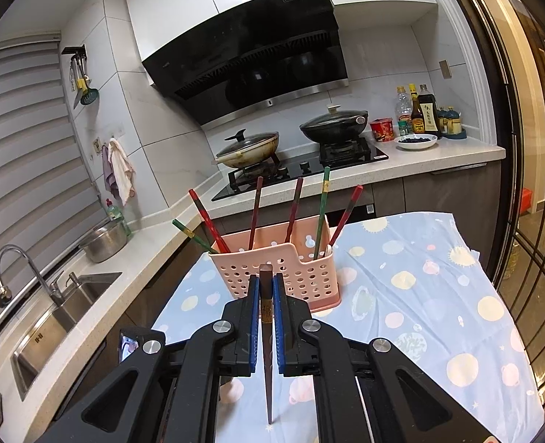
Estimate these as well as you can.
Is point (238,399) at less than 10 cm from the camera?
nope

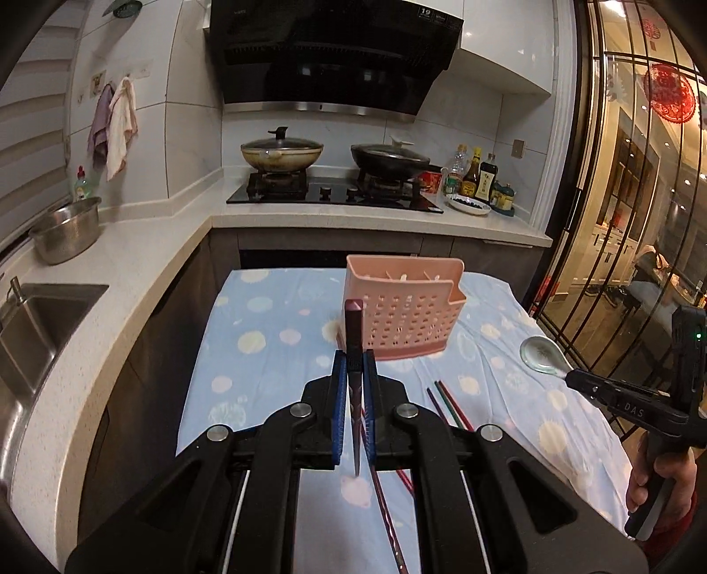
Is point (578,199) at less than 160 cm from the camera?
yep

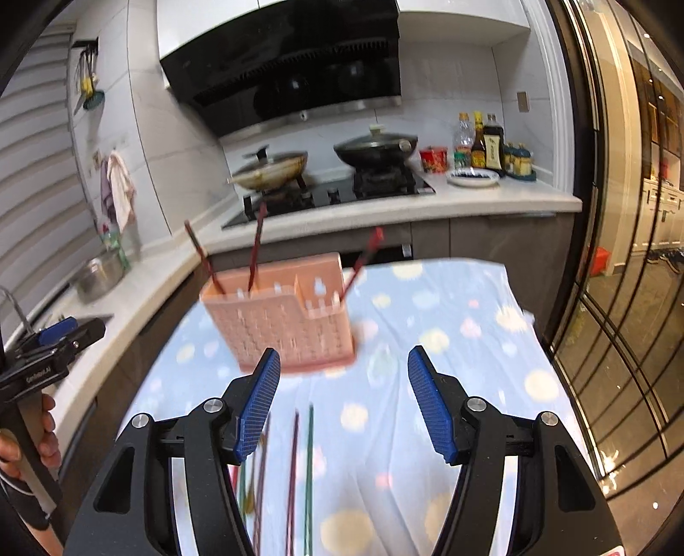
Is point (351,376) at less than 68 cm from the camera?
yep

